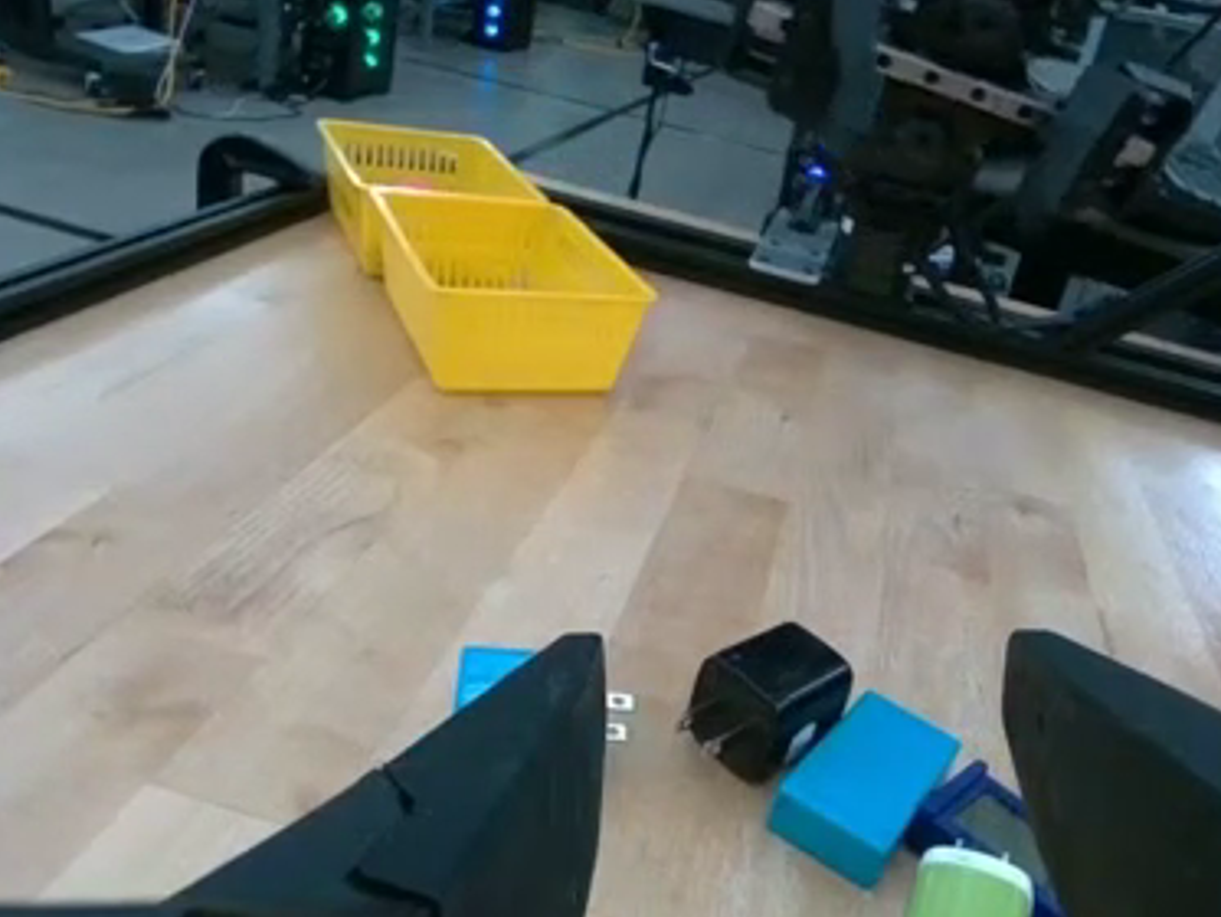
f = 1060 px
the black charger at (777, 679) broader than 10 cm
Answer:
No.
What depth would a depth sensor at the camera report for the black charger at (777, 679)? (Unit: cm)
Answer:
Estimated at 31.6 cm.
